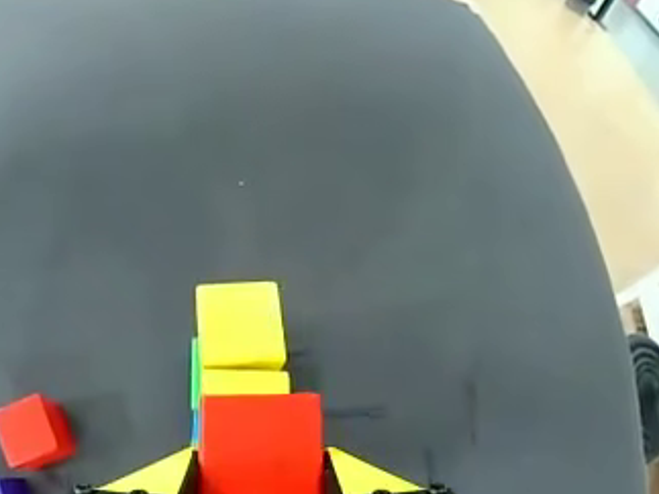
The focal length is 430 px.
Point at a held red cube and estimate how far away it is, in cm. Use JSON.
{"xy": [260, 454], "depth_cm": 9.9}
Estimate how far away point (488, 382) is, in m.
0.25
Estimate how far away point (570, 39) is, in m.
2.08
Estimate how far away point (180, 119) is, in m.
0.30
